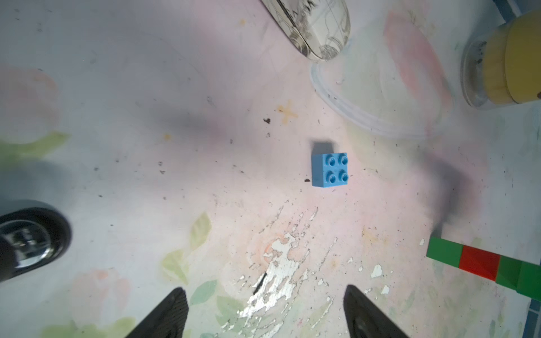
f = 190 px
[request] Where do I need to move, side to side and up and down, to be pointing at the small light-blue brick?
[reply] right by 0.067m / up by 0.009m
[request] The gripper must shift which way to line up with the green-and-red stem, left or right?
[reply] right
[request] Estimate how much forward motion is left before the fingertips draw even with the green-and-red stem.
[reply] around 0.110m
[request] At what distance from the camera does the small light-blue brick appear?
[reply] around 0.195m
